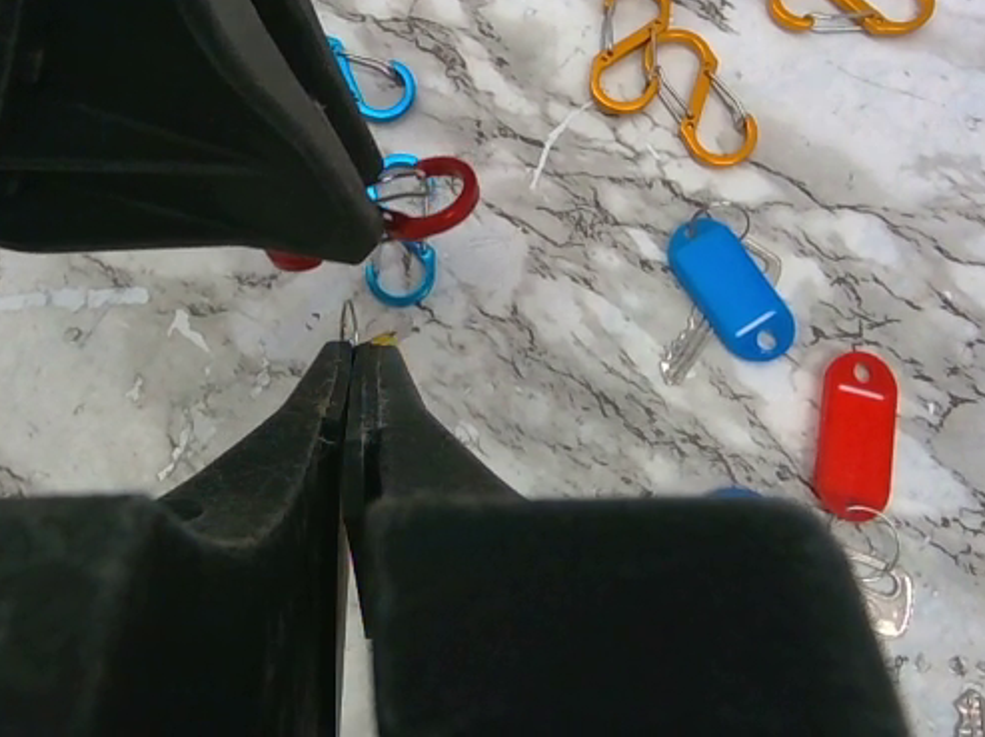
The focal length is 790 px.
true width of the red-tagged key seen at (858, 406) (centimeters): 2.1
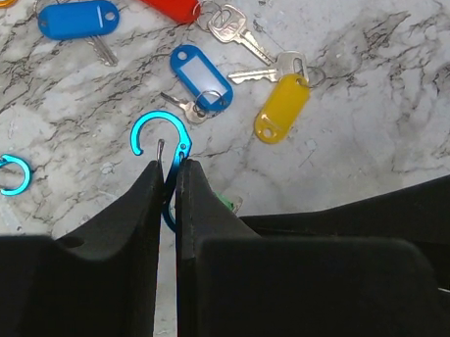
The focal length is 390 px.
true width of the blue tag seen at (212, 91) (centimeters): 2.1
